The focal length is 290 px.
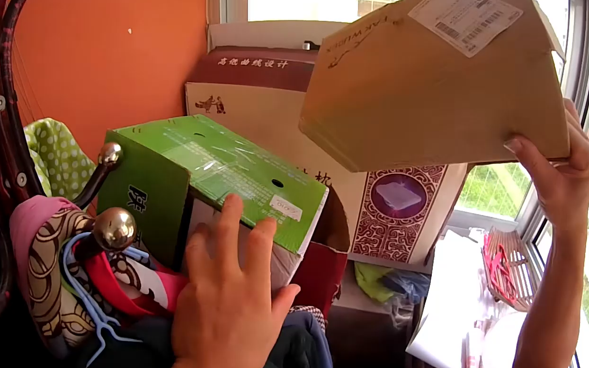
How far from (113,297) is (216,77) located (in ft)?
1.817

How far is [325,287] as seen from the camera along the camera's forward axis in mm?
524

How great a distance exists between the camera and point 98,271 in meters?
0.179

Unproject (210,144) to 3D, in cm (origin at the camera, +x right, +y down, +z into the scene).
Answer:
(-10.9, -5.2, 36.9)

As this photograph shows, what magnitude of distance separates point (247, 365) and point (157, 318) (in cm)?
8.8

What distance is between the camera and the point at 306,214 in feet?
1.124

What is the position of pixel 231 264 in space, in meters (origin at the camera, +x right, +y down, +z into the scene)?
(-0.051, 0.065, 0.228)

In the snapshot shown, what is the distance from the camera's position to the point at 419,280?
2.777ft

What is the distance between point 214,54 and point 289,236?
1.916 ft

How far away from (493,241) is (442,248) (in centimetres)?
15.7

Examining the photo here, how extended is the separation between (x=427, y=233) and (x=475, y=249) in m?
0.197

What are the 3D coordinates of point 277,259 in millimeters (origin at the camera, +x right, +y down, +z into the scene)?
(-17, 74, 281)

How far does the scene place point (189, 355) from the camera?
0.617 ft

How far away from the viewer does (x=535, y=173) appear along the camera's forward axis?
0.646ft

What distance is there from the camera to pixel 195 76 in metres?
0.643

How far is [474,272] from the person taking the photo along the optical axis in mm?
638

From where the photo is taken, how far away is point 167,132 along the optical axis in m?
0.343

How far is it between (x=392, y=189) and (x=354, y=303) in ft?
1.435
